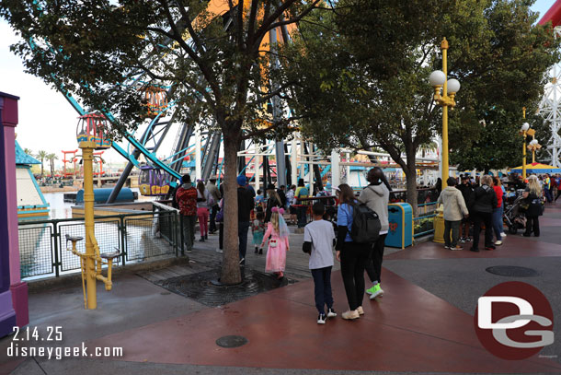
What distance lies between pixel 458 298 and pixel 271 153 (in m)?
22.8

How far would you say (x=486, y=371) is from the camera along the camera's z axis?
3621mm

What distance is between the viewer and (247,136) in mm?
7004

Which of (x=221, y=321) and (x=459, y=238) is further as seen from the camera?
(x=459, y=238)

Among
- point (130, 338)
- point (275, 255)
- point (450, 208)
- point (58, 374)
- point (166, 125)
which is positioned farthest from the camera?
point (166, 125)

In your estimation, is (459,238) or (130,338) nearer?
(130,338)

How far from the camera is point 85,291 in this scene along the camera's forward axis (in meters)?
5.70

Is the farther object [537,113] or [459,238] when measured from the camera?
[537,113]

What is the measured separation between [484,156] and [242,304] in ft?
58.8

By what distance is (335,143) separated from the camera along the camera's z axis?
1532 centimetres

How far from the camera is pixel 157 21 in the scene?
694 centimetres

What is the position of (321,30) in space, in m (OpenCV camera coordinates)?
(1.35, -5.18, 12.52)

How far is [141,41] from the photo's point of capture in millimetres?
7000

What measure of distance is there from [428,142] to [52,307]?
1393 cm

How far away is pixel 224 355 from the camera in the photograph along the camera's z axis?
4.04m

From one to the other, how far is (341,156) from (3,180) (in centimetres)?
2115

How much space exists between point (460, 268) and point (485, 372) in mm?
4264

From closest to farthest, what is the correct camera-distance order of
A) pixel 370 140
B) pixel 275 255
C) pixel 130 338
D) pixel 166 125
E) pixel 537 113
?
pixel 130 338 → pixel 275 255 → pixel 370 140 → pixel 166 125 → pixel 537 113

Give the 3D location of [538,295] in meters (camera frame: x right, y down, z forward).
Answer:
(3.95, 1.65, 5.79)

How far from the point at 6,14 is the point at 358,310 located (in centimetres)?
652

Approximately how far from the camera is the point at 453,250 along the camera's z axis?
9.43 metres

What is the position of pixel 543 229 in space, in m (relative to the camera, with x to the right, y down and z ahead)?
(8.58, 1.38, 12.36)

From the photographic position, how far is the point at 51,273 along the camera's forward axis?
6.61 meters
